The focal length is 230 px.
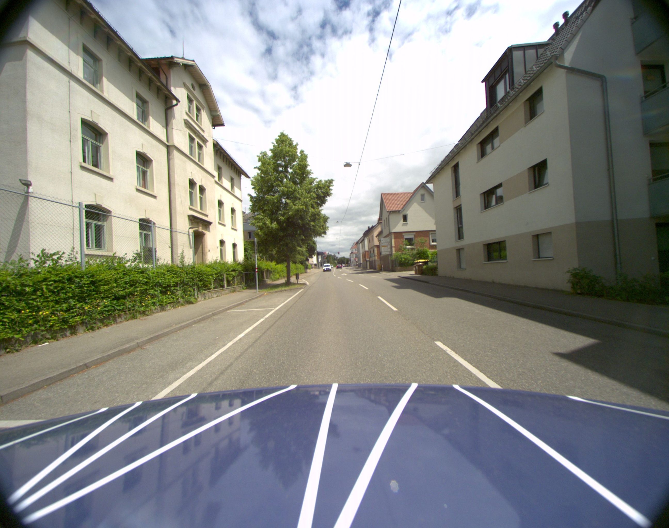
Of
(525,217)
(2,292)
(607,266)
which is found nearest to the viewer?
(2,292)

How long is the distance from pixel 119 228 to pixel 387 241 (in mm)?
27313

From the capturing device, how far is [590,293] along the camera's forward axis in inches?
287

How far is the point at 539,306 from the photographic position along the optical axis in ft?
22.9

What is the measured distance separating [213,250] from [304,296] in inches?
452

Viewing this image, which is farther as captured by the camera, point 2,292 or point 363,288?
point 363,288

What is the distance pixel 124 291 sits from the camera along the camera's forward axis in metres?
6.91

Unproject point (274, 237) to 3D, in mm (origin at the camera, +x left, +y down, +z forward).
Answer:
(4382, -2065, 16738)

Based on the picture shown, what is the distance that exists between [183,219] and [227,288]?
6309 millimetres

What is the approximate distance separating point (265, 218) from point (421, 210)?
2313cm

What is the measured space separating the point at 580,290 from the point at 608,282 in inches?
47.2

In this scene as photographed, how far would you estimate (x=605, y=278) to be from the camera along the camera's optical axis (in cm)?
796

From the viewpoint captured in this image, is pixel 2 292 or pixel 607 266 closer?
pixel 2 292

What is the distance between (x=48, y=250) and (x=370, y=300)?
485 inches

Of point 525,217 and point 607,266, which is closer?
point 607,266

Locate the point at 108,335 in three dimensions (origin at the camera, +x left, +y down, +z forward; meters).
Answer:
(5.75, 1.74, 5.93)

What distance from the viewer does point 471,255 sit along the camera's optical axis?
1424 cm

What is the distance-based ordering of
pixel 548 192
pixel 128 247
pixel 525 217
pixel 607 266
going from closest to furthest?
1. pixel 607 266
2. pixel 548 192
3. pixel 525 217
4. pixel 128 247

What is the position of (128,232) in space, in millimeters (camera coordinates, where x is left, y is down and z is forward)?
(10714, -1770, 12114)

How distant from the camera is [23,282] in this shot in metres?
4.63

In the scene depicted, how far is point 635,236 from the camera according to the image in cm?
799

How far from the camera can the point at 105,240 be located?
11177 mm

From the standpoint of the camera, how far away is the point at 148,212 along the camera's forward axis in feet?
44.1
